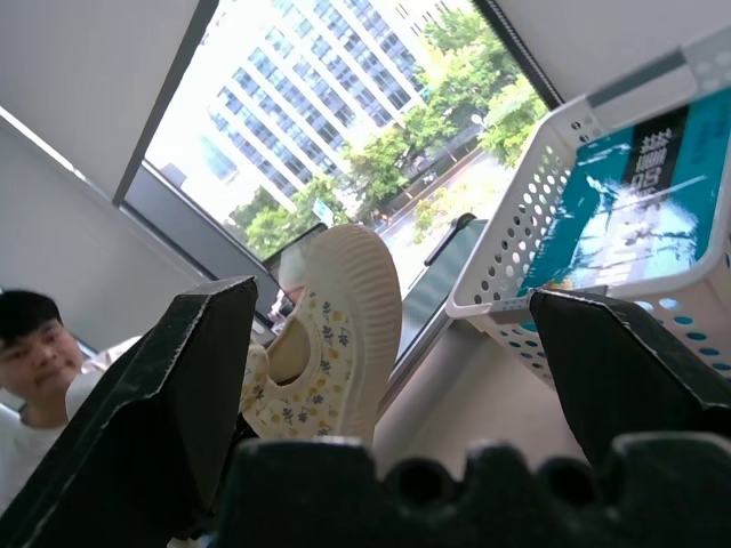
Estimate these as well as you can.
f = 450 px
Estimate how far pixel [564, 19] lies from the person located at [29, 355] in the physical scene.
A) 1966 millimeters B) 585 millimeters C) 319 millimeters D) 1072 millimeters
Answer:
D
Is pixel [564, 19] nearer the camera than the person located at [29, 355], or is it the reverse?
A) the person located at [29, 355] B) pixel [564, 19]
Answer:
B
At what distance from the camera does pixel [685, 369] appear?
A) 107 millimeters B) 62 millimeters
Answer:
B
